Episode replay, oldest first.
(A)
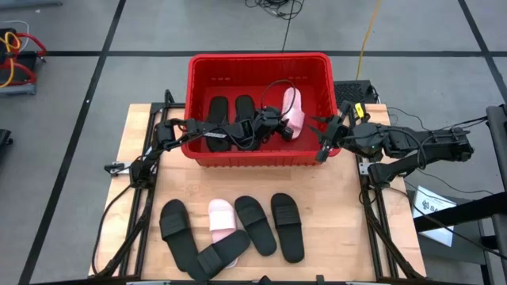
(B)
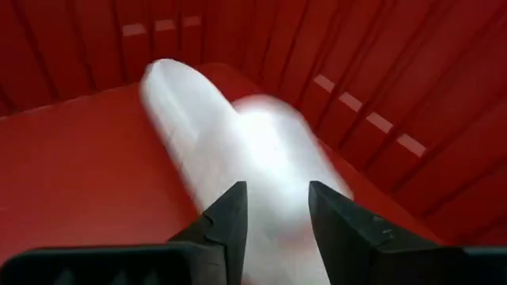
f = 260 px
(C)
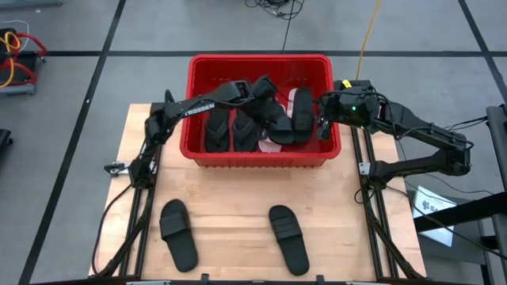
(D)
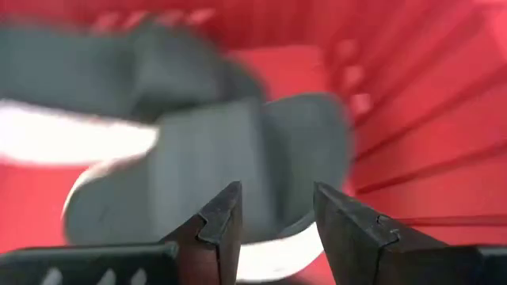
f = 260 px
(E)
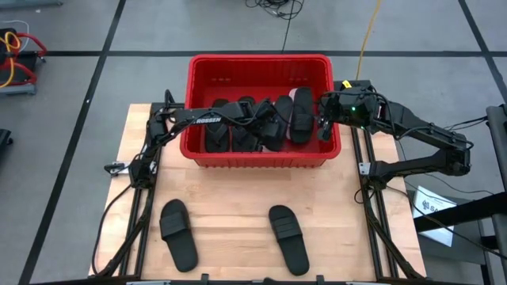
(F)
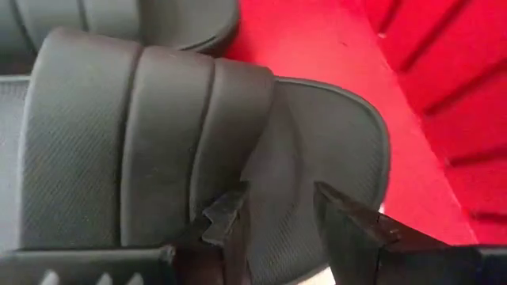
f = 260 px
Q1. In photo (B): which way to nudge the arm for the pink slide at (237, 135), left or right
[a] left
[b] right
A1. [a] left

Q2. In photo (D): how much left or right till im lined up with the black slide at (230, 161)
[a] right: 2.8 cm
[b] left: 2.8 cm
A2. [b] left: 2.8 cm

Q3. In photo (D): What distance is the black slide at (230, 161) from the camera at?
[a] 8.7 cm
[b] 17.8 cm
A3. [b] 17.8 cm

